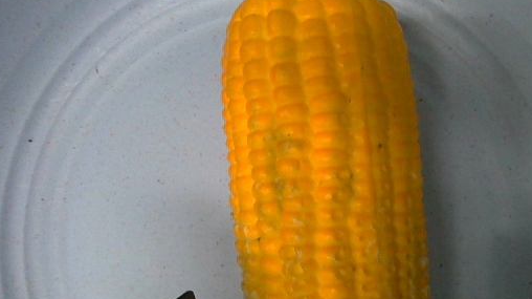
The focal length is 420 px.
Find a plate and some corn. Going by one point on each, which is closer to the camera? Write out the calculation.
Plate: pixel (111, 219), depth: about 14.1 cm
Corn: pixel (320, 116), depth: about 9.1 cm
Depths: 9.1 < 14.1
Answer: corn
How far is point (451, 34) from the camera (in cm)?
12.6
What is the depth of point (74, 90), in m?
0.138
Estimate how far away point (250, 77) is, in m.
0.097
